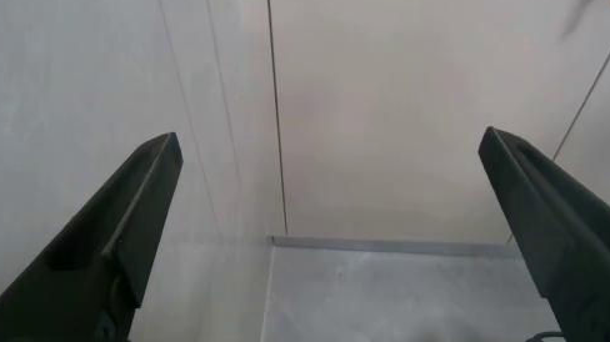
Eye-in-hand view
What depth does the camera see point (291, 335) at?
About 71.6cm.
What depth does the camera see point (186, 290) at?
About 31.4cm.
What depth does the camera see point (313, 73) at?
About 50.0cm.
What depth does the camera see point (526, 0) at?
About 41.9cm.
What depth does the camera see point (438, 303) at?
About 75.4cm.
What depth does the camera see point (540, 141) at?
About 55.4cm.
